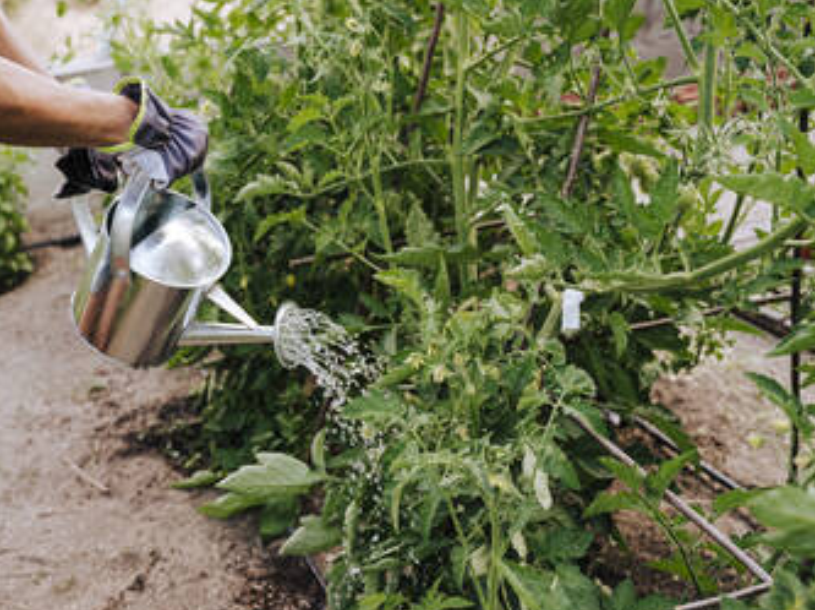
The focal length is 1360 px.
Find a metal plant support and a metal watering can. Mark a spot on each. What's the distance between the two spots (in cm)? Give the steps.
Metal plant support: at (698, 523), depth ≈ 166.9 cm
Metal watering can: at (157, 275), depth ≈ 185.9 cm
Offset in the image plane ≈ 74.9 cm
Depth offset = 185.9 − 166.9 = 19.0 cm
Total distance = √(offset in the image plane² + depth offset²) = √(74.9² + 19.0²) = 77.3 cm
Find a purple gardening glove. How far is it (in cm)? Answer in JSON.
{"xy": [162, 133], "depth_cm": 178.5}
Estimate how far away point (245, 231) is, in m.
2.42
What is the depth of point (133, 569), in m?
2.46
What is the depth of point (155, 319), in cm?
183.9
